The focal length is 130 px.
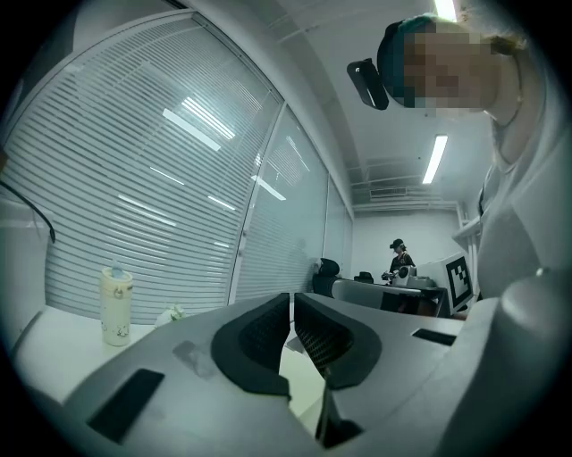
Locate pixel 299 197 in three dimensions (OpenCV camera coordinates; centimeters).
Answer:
(9.1, -25.2, 110.8)

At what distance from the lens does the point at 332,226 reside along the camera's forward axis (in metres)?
1.833

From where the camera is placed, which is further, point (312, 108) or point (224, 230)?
point (312, 108)

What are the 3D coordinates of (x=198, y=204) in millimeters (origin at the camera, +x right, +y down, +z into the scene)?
(-355, -91, 471)

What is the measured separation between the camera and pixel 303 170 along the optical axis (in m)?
1.176

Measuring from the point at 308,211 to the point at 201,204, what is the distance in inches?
36.70

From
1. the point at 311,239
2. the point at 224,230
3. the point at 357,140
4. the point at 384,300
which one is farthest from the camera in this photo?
the point at 357,140

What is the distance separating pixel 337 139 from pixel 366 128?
0.609 m

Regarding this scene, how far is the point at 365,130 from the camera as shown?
1.852m

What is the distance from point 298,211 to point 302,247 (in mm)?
301

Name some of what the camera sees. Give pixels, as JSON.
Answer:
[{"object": "pale cup", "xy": [117, 306]}]

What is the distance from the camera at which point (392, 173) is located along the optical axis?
256.2 centimetres

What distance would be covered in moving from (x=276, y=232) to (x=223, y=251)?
368 mm

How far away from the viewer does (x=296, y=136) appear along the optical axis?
1092 millimetres

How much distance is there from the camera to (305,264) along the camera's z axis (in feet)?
3.826

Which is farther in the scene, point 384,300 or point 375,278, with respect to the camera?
point 375,278

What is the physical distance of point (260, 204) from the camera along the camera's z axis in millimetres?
740

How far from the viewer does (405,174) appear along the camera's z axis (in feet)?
8.061
